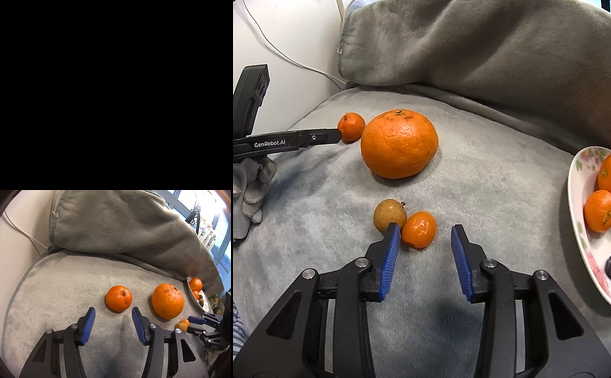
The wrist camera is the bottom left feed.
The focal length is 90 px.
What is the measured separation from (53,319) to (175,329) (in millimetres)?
149

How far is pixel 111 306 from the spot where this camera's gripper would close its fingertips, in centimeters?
0.5

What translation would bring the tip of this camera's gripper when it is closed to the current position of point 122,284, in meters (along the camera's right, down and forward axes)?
(0.019, -0.039, 0.050)

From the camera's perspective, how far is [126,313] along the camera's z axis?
142mm

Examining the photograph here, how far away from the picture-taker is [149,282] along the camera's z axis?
21.1 centimetres

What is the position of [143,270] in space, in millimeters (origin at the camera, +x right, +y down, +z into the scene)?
(82, -42, 235)

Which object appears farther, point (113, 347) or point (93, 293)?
point (93, 293)

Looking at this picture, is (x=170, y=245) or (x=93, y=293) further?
(x=170, y=245)

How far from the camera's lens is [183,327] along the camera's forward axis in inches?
5.05

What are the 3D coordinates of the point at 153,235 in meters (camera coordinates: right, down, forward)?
(0.091, -0.117, 0.165)

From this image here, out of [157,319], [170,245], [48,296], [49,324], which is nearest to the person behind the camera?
[49,324]

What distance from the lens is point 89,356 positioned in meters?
0.082

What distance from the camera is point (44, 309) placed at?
0.329ft

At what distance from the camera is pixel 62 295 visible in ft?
0.414

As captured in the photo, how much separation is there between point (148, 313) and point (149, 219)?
20.2 cm

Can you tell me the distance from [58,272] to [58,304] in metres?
0.069

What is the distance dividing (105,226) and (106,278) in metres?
0.114

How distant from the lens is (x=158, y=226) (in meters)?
0.154

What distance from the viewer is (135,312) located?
0.340 feet

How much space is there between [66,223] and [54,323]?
0.605 feet

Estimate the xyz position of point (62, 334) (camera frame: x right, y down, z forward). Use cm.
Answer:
(-5.0, 4.7, 6.7)

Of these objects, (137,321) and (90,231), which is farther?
(90,231)

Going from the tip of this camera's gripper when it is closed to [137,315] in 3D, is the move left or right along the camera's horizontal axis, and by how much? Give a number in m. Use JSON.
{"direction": "right", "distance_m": 0.028}

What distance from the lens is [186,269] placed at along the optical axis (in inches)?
9.79

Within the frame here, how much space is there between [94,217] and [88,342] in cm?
22.5

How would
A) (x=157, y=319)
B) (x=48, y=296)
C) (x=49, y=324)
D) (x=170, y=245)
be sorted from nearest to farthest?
(x=49, y=324) < (x=48, y=296) < (x=157, y=319) < (x=170, y=245)

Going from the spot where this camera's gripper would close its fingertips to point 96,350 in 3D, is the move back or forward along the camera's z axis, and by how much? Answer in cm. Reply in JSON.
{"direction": "back", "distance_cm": 4.0}
